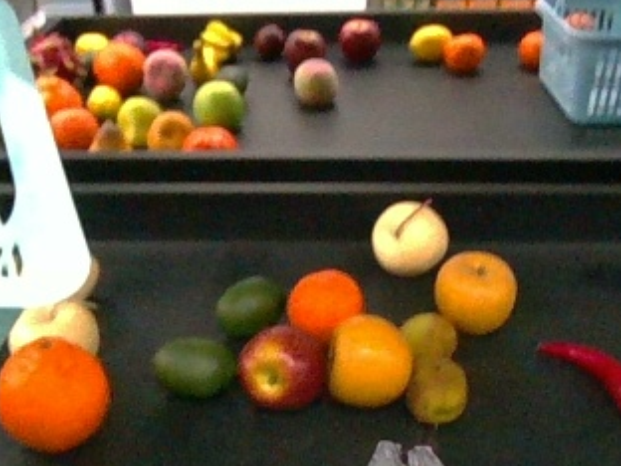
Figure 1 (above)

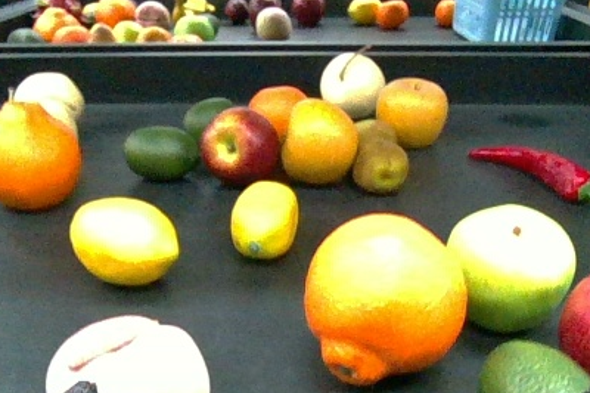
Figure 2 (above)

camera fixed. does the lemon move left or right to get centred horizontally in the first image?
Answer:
Left.
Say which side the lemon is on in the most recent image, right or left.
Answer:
Left.
